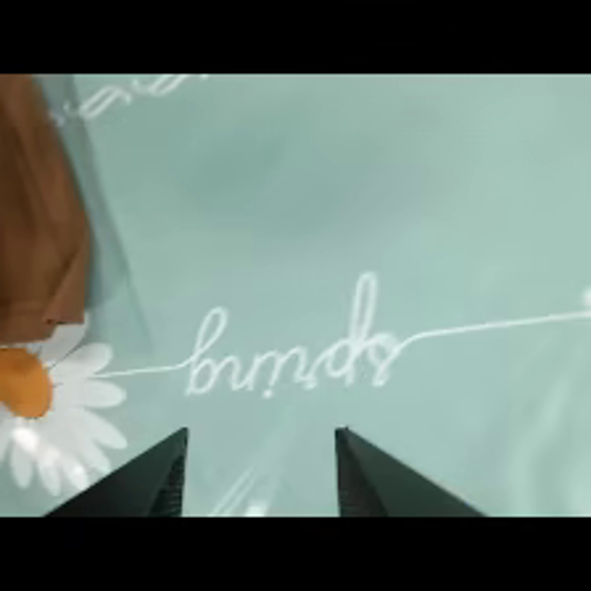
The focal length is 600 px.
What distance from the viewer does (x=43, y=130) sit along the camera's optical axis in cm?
27.8

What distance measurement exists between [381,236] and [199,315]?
90 mm

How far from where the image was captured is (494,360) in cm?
23.4

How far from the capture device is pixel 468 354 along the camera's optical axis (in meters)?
0.237

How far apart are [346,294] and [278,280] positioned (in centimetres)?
3.0

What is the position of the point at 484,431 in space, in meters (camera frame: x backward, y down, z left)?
(-0.243, 0.041, -0.091)

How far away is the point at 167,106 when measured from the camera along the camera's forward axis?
25.6 cm

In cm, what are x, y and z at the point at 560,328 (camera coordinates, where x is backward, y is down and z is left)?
(-22.2, 0.0, -11.1)

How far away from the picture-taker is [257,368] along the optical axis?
27.3 centimetres

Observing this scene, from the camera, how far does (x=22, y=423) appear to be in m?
0.338

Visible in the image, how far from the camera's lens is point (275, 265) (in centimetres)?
25.6

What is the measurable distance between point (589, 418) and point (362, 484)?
11.7 centimetres

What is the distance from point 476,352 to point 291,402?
8.2 centimetres

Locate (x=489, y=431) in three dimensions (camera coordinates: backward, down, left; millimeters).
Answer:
(-243, 41, -93)

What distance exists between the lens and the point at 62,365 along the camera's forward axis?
0.315m

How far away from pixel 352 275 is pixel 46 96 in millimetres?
161

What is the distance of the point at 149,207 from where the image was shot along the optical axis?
271 mm
